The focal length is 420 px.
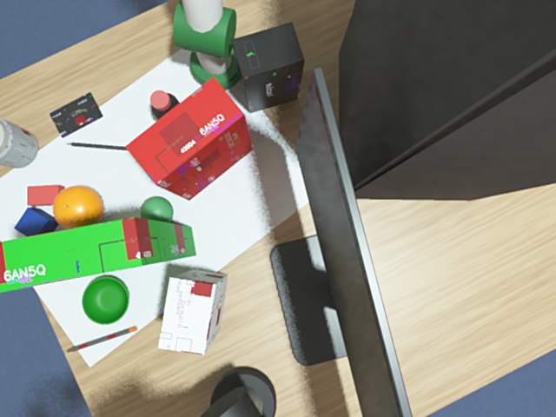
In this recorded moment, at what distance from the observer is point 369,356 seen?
1.376 ft

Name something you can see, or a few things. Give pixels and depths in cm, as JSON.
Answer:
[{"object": "monitor", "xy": [342, 270], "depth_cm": 46.1}, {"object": "block", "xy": [43, 195], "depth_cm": 73.8}, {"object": "box", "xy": [91, 251], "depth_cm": 44.5}]

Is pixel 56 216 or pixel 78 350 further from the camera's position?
pixel 78 350

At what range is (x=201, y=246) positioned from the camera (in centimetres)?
75.8

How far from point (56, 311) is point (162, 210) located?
271 mm

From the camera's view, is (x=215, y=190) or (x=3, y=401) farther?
(x=3, y=401)

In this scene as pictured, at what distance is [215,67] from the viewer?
716 millimetres

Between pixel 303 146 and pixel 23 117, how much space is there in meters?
0.562

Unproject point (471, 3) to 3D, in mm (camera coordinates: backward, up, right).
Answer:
(-251, 123, 116)

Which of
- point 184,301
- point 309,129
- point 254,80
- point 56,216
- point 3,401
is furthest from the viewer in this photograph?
point 3,401

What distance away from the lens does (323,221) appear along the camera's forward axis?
522 mm

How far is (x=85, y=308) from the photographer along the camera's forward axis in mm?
723

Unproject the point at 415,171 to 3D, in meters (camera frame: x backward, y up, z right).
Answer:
(-0.459, 0.040, 0.151)

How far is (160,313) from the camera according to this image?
748mm

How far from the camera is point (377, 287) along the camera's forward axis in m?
0.339

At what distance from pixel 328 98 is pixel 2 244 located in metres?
0.372

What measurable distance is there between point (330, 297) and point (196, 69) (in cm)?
47.1

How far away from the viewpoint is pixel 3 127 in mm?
675
